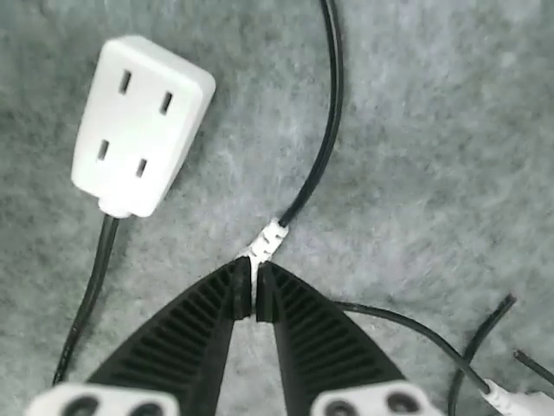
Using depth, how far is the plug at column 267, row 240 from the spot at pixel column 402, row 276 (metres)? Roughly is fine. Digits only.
0.06

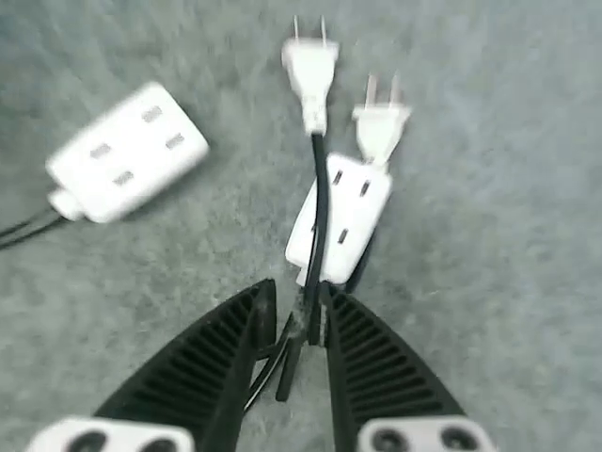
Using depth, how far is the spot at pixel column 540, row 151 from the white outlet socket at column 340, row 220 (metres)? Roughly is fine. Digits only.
0.14

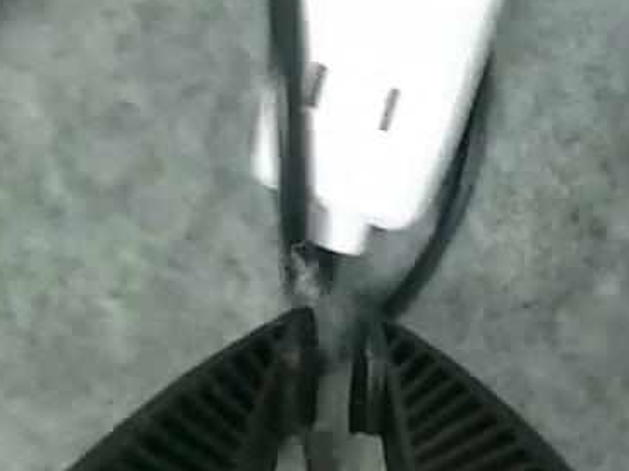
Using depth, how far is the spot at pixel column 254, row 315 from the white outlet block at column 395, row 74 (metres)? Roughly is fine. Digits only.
0.05

